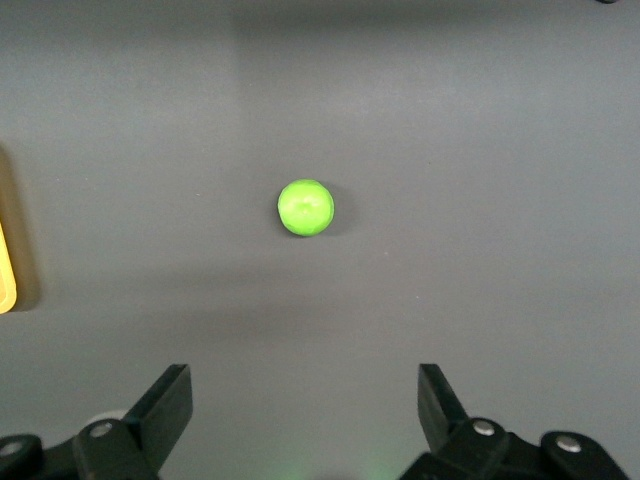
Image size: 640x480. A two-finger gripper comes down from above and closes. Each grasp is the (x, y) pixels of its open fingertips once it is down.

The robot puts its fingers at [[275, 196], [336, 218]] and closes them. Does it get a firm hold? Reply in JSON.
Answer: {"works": true}

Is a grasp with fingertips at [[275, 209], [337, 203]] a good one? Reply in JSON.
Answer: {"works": true}

